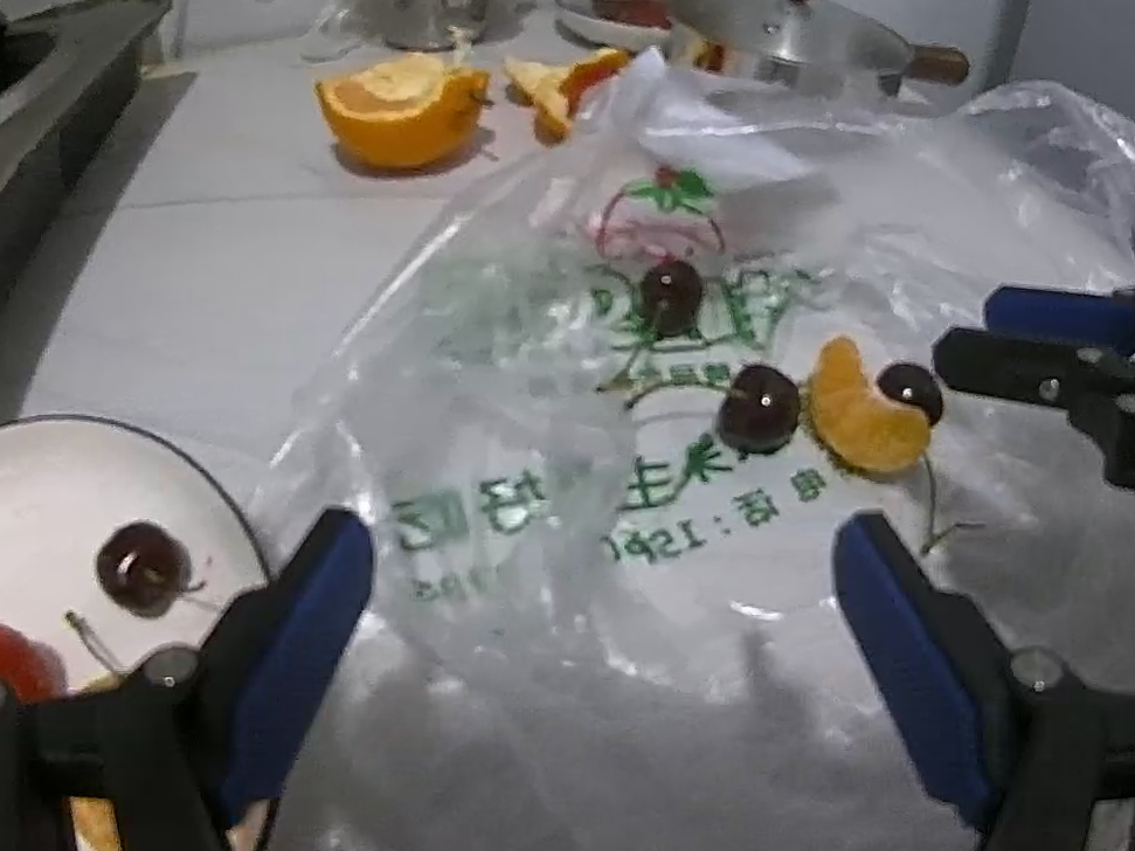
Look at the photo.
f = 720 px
the orange segment @ (x=878, y=433) width: 1.0in
distance camera to the white plate @ (x=78, y=486): 7.2in
